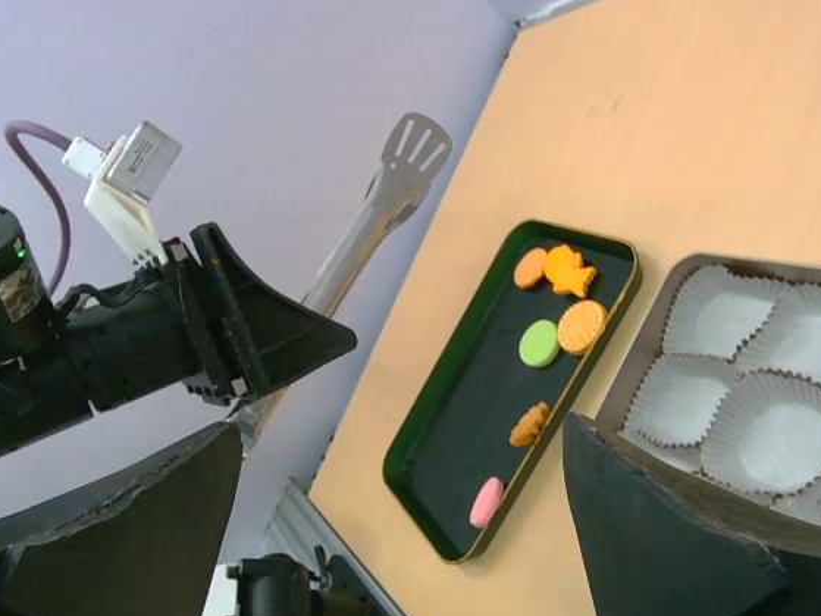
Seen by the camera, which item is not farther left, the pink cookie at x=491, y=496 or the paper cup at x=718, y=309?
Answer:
The paper cup.
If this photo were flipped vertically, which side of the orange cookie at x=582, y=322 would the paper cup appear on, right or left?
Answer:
Right.
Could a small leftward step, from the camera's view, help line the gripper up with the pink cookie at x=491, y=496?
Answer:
No.
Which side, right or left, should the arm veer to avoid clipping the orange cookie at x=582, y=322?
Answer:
Left.
